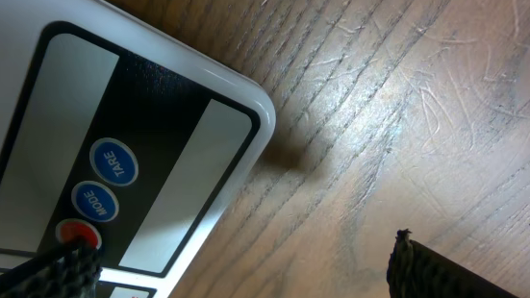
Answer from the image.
What translation of the gripper, in its own frame, lands the fingertips on the scale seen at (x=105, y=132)? left 1.3 inches / up 1.6 inches / forward 0.0 inches
Need depth of the red button from the camera. 3.5 inches
Where do I need to move, side to side and up and down, to be pointing at the red button? left 1.9 inches / up 0.5 inches
